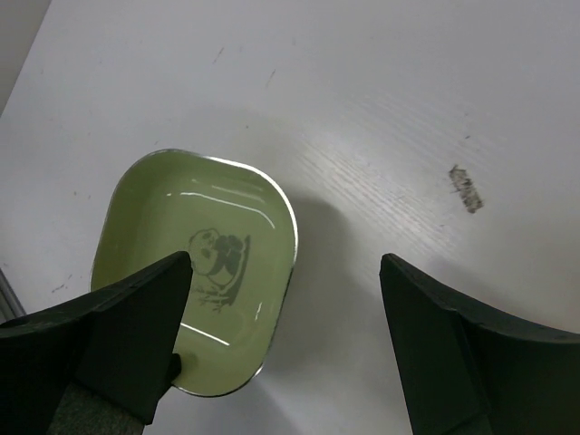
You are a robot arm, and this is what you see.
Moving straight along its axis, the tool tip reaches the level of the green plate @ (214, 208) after 8.9 cm.
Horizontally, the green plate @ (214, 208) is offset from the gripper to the left.
